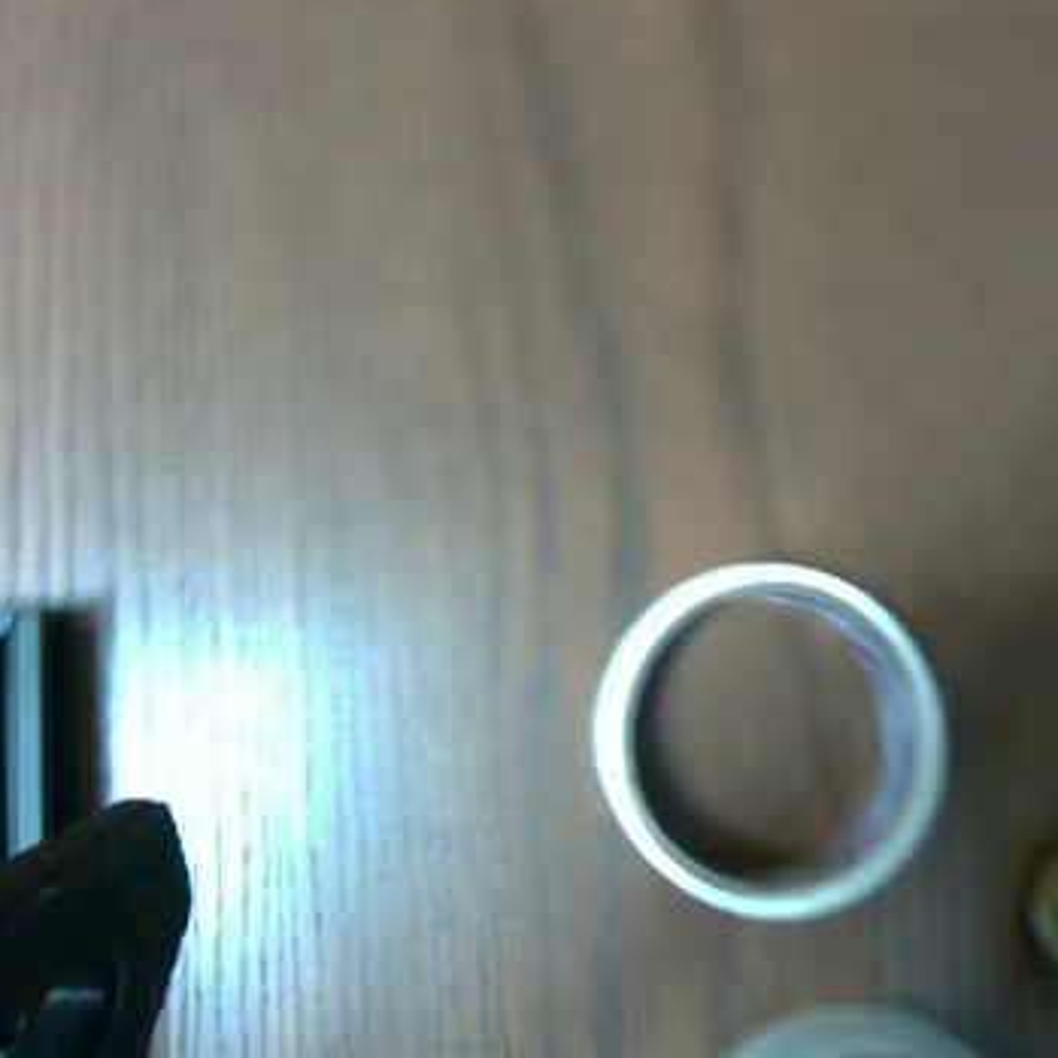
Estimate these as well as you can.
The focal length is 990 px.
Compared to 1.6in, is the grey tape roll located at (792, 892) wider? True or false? True.
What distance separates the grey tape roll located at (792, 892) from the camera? 10.5in, roughly.
